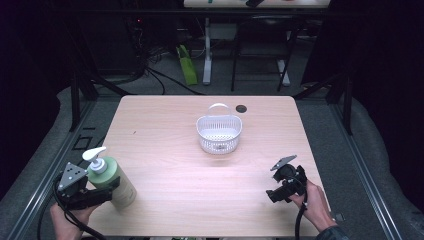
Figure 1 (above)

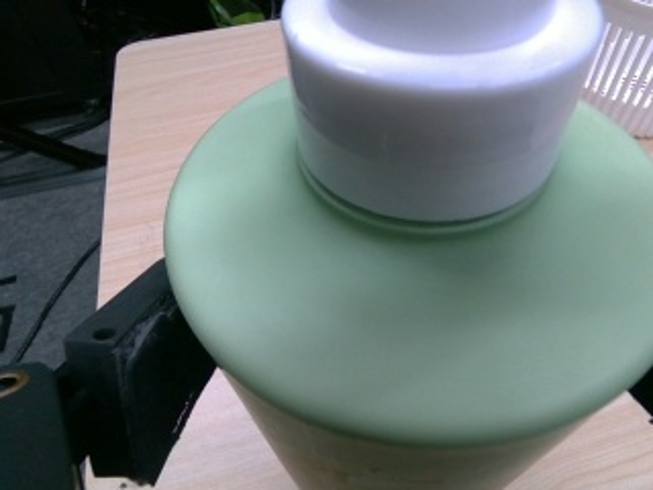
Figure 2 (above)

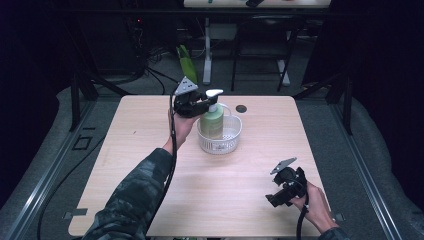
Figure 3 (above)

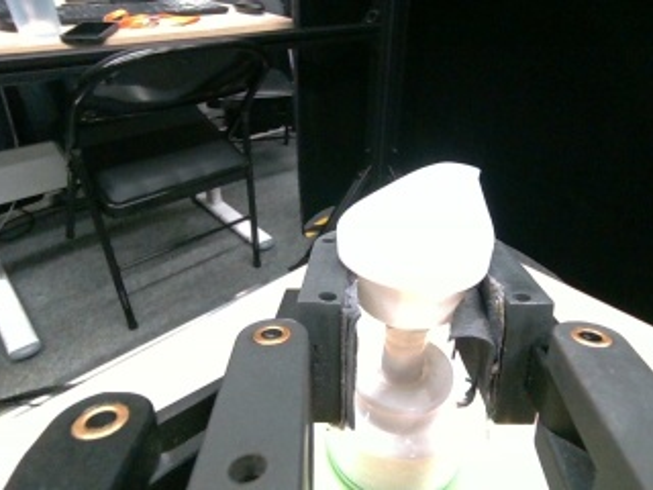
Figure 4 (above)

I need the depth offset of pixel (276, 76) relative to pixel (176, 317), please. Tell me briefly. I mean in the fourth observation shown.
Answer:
My estimate is 2.1 feet.
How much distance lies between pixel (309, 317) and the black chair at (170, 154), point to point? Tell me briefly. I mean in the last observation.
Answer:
approx 4.0 feet
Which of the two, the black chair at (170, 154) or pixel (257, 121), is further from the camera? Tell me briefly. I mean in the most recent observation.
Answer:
Pixel (257, 121) sits farther back.
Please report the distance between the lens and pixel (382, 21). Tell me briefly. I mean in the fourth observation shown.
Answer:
Roughly 4.0 feet.
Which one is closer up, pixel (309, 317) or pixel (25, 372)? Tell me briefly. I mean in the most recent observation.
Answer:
It looks like pixel (309, 317) is nearer.
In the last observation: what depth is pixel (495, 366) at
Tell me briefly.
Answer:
Roughly 0.3 feet.
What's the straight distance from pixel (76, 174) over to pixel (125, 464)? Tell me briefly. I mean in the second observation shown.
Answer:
Looks like 5.4 feet.
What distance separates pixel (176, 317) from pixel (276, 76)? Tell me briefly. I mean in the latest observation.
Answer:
About 3.8 feet.
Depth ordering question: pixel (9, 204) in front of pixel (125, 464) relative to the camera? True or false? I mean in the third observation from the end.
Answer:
false
